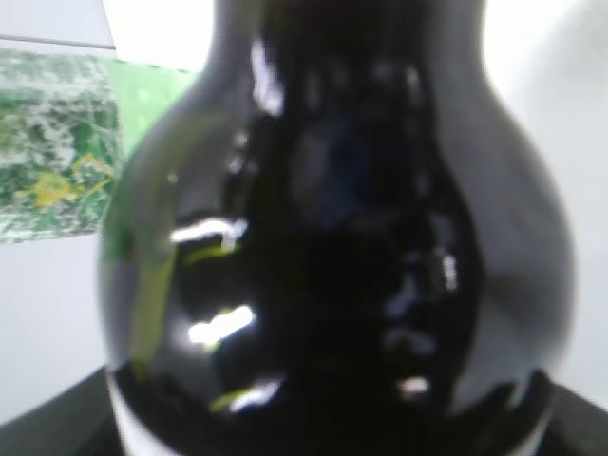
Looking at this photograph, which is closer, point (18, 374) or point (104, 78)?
point (104, 78)

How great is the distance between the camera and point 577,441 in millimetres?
64

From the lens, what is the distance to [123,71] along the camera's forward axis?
0.158 meters

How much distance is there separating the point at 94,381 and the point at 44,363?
10.87 inches

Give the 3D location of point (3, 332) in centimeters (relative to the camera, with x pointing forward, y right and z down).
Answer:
(30.7, -19.8, 7.7)

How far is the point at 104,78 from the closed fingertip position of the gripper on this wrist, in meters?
0.106

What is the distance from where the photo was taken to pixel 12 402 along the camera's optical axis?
299 mm

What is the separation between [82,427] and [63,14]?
408 mm

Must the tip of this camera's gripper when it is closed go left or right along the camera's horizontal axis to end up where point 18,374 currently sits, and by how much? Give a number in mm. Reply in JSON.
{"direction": "left", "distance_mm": 189}

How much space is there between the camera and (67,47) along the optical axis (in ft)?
1.256

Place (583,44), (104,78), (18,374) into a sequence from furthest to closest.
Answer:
(18,374)
(104,78)
(583,44)

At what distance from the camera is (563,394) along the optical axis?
78 millimetres

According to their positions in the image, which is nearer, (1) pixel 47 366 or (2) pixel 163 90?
(2) pixel 163 90

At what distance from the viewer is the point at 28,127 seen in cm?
13.2

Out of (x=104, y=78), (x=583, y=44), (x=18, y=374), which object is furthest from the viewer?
(x=18, y=374)

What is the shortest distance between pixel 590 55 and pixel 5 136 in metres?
0.158

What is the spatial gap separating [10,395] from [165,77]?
25.3 cm

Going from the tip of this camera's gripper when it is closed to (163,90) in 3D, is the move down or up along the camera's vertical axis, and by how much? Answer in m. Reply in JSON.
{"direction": "up", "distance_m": 0.075}

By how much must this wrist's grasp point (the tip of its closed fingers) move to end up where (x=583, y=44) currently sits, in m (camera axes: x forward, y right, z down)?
(0.004, 0.071, -0.077)

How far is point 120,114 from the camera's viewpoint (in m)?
0.148

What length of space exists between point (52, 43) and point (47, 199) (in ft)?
0.972

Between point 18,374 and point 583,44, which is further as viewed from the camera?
point 18,374

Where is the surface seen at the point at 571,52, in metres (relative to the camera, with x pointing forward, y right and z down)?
(0.127, 0.071, -0.043)

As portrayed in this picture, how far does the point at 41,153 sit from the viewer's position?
5.29 inches

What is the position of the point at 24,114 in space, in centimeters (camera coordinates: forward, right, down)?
(13.2, -7.9, -2.8)

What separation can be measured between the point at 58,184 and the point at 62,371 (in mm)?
227

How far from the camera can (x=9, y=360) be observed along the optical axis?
0.304m
